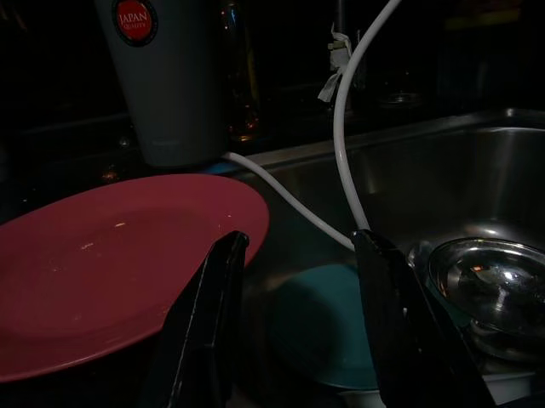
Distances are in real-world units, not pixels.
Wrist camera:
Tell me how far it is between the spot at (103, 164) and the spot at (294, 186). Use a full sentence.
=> distance from the spot at (103, 164) to the spot at (294, 186) is roughly 0.260 meters
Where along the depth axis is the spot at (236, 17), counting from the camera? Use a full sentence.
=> The estimated depth of the spot at (236, 17) from the camera is 0.430 meters.
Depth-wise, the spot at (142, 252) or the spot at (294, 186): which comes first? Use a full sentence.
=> From the camera's viewpoint, the closer of the spot at (142, 252) and the spot at (294, 186) is the spot at (142, 252).
